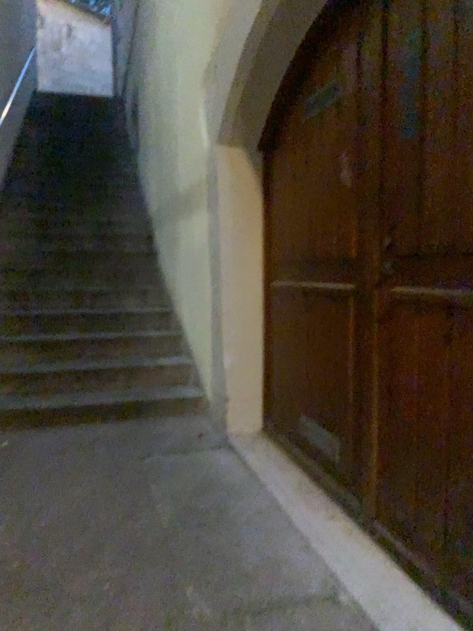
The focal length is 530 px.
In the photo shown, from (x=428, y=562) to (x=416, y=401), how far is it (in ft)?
1.67

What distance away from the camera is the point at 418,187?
1.70m

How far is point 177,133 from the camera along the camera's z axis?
4199 millimetres

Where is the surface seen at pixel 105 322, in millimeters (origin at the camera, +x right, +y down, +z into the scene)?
(-1046, 116, 4277)

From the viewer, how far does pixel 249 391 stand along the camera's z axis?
3102 millimetres

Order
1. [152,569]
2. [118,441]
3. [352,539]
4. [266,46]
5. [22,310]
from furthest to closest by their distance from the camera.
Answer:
[22,310]
[118,441]
[266,46]
[352,539]
[152,569]

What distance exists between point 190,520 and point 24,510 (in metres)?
0.69

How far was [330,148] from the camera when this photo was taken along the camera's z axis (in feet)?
7.55

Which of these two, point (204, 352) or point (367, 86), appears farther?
point (204, 352)

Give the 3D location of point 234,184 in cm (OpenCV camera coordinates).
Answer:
(-1, -70, 298)

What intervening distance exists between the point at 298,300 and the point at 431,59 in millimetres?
1339

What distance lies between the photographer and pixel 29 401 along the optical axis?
3.37 meters

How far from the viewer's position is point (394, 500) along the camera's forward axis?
1.90m

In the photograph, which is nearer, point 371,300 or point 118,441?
point 371,300

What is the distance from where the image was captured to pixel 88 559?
182 cm

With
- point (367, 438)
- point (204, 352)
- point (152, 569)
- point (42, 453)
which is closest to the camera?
point (152, 569)

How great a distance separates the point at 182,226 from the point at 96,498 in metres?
2.31

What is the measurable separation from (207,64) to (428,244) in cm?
219

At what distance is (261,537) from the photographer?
1950 millimetres

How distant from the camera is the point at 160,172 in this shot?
4.99 m

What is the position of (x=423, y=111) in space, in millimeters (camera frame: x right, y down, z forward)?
(594, -623, 1671)

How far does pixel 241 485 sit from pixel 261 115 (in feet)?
6.23

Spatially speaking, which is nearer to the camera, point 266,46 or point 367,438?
point 367,438
